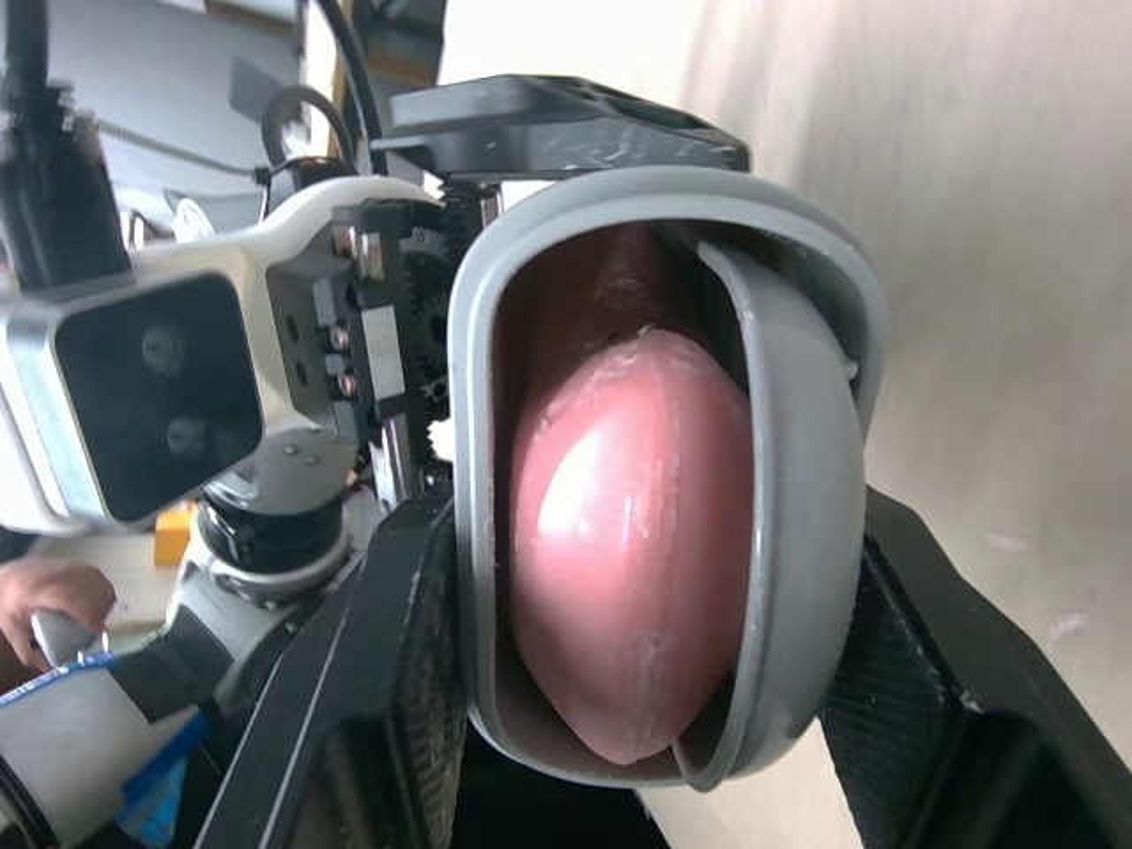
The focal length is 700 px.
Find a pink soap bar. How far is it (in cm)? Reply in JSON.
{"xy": [628, 533], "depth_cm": 5.8}
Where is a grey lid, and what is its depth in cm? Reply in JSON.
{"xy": [796, 460], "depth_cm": 5.7}
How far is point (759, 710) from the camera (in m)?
0.06
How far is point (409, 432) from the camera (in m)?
0.16
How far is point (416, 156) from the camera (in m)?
0.13
